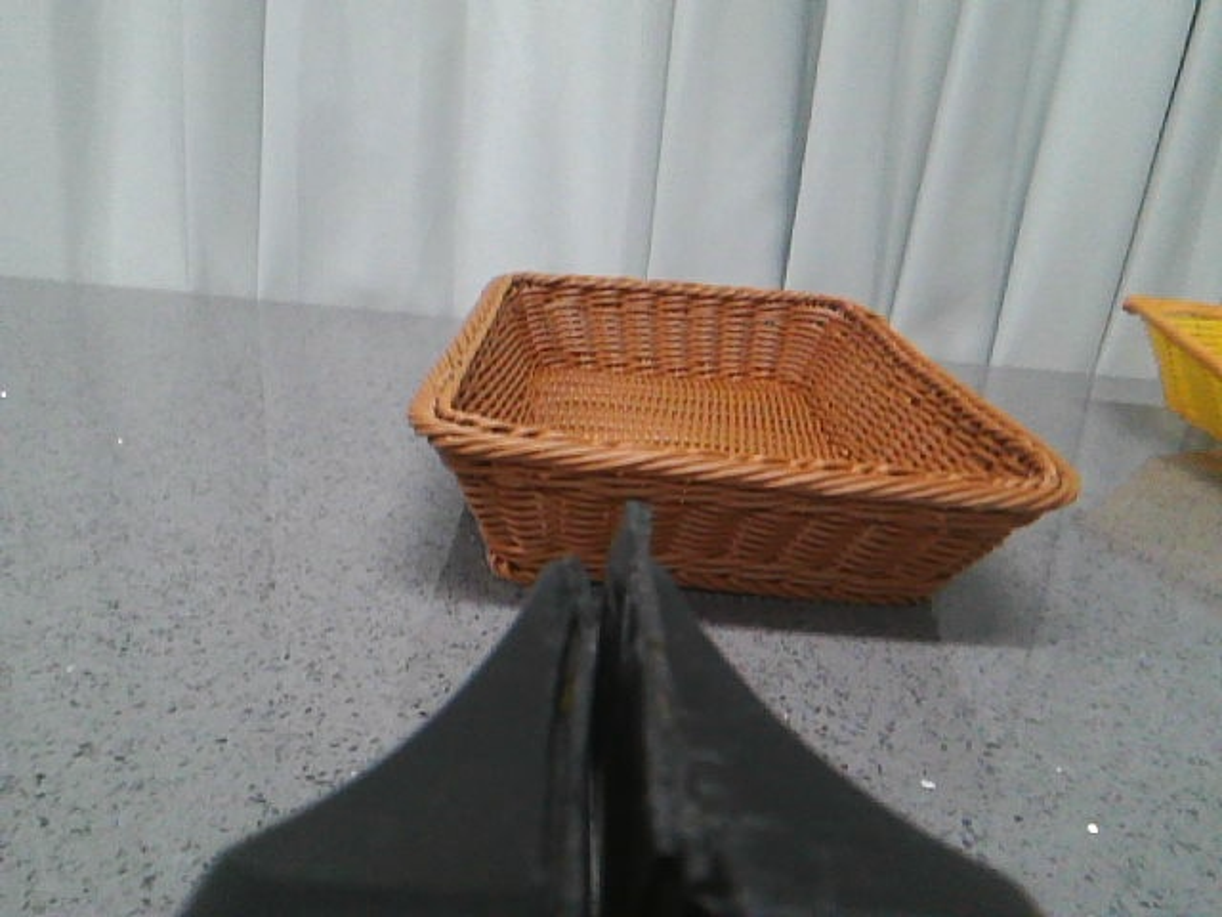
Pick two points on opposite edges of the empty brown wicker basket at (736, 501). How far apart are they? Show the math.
Real span ≈ 23.8 cm
Edge pixels: (410, 421), (1064, 460)
Apparent span = √((1064 − 410)² + (460 − 421)²) = 655 px
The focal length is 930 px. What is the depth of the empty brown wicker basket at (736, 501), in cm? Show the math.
Depth = focal length × real span / apparent span = 930 × 23.8 / 655 = 33.8 cm
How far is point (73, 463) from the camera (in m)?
0.427
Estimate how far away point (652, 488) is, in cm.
31.6
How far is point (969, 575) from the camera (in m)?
0.402
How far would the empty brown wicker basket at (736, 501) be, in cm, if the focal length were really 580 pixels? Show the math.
Depth = focal length × real span / apparent span = 580 × 23.8 / 655 = 21.1 cm
